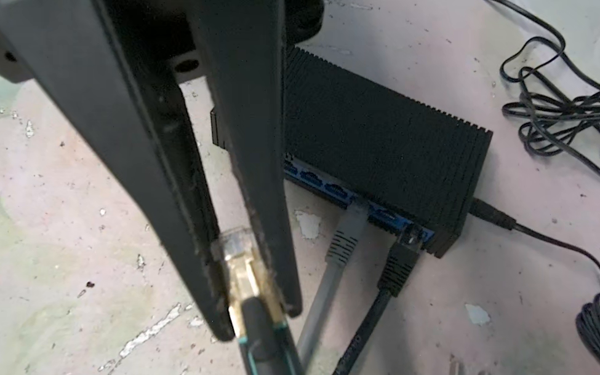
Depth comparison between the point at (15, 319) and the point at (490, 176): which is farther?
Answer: point at (490, 176)
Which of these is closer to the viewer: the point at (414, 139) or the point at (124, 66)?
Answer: point at (124, 66)
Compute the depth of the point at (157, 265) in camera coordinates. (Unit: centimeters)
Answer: 20.9
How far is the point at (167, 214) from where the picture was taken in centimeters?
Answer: 8.3
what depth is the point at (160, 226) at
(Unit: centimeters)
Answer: 8.4
